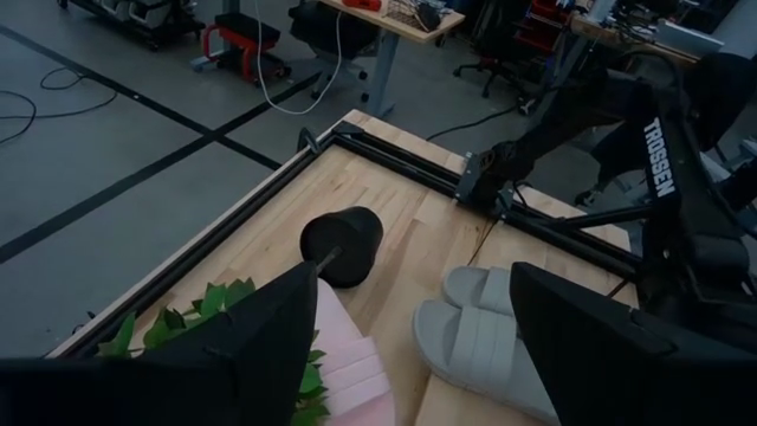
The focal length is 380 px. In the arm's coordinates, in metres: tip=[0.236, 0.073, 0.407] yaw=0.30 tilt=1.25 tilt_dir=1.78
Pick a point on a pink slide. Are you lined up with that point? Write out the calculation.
Pink slide: pixel (356, 380)
Where the gripper would land, going straight down: below the picture
Offset right in the picture ~ 0.051 m
Offset up in the picture ~ 0.162 m
Picture right, in the arm's axes = (cos(yaw), sin(yaw)) = (cos(0.30), sin(0.30)) = (0.955, 0.296)
Picture up, in the arm's axes = (-sin(yaw), cos(yaw)) = (-0.296, 0.955)
Move = offset right * picture right + offset up * picture up = 0.051 * (0.955, 0.296) + 0.162 * (-0.296, 0.955) = (0.001, 0.170) m
Goal = tip + move = (0.236, 0.073) + (0.001, 0.170) = (0.237, 0.243) m
Length of the move = sqrt(0.001**2 + 0.170**2) = 0.170 m
Lined up (within 0.02 m)? 0.170 >= 0.02, so no
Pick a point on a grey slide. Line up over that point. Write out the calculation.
Grey slide: pixel (474, 354)
Where the gripper would land, going straight down: below the picture
Offset right in the picture ~ 0.189 m
Offset up in the picture ~ 0.190 m
Picture right, in the arm's axes = (cos(yaw), sin(yaw)) = (cos(0.30), sin(0.30)) = (0.955, 0.296)
Picture up, in the arm's axes = (-sin(yaw), cos(yaw)) = (-0.296, 0.955)
Move = offset right * picture right + offset up * picture up = 0.189 * (0.955, 0.296) + 0.190 * (-0.296, 0.955) = (0.124, 0.237) m
Goal = tip + move = (0.236, 0.073) + (0.124, 0.237) = (0.360, 0.310) m
Length of the move = sqrt(0.124**2 + 0.237**2) = 0.267 m
Already lined up (within 0.02 m)? 0.267 >= 0.02, so no
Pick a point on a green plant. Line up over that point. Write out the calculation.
Green plant: pixel (172, 324)
Where the gripper would land, going straight down: below the picture
Offset right in the picture ~ -0.150 m
Offset up in the picture ~ 0.150 m
Picture right, in the arm's axes = (cos(yaw), sin(yaw)) = (cos(0.30), sin(0.30)) = (0.955, 0.296)
Picture up, in the arm's axes = (-sin(yaw), cos(yaw)) = (-0.296, 0.955)
Move = offset right * picture right + offset up * picture up = -0.150 * (0.955, 0.296) + 0.150 * (-0.296, 0.955) = (-0.188, 0.099) m
Goal = tip + move = (0.236, 0.073) + (-0.188, 0.099) = (0.048, 0.172) m
Length of the move = sqrt((-0.188)**2 + 0.099**2) = 0.212 m
Already lined up (within 0.02 m)? 0.212 >= 0.02, so no
